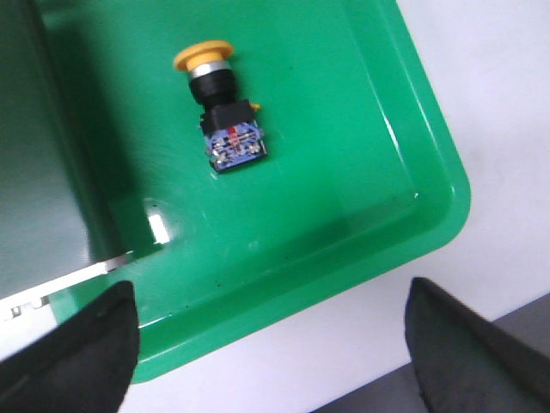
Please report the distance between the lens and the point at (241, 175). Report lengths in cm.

28.8 cm

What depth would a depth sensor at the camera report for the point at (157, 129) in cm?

28.2 cm

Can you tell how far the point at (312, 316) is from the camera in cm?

28.4 cm

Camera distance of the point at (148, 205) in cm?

27.5 cm

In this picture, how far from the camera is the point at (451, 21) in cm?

32.3 cm

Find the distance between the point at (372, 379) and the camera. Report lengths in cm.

28.8 cm

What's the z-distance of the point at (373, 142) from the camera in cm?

30.4 cm

